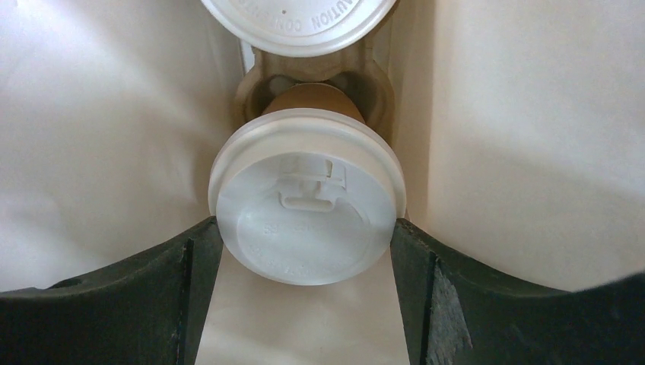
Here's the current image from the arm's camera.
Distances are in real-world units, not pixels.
The segment joining the spot at pixel (411,93) and the spot at pixel (245,238) has a length of 14.5 cm.
The straight-line distance between the spot at pixel (289,316) and the spot at pixel (205,247) is 21.2 cm.
In camera coordinates, the spot at pixel (210,234) has a depth of 12.8 cm.
Measured from the camera, the spot at pixel (289,316) is 31.0 cm away.
Measured from the camera, the spot at pixel (92,190) is 24.9 cm away.
